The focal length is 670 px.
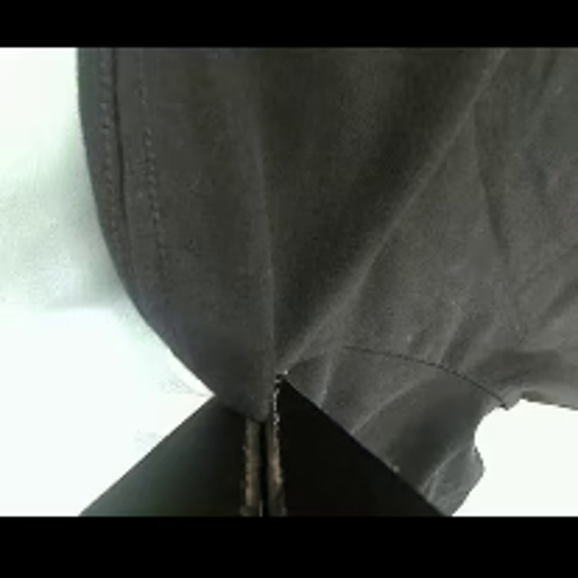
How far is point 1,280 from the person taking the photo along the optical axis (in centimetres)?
14.2

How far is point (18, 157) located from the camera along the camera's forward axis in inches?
5.11

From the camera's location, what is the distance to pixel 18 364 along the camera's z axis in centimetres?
15.5

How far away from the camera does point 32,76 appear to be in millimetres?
124

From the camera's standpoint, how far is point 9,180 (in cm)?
13.1

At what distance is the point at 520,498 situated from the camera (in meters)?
0.41

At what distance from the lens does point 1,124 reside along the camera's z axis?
125 mm

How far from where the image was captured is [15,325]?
0.15 meters

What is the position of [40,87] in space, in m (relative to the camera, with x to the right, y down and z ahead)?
(-0.047, -0.038, 0.126)

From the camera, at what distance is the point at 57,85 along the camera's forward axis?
0.417 feet
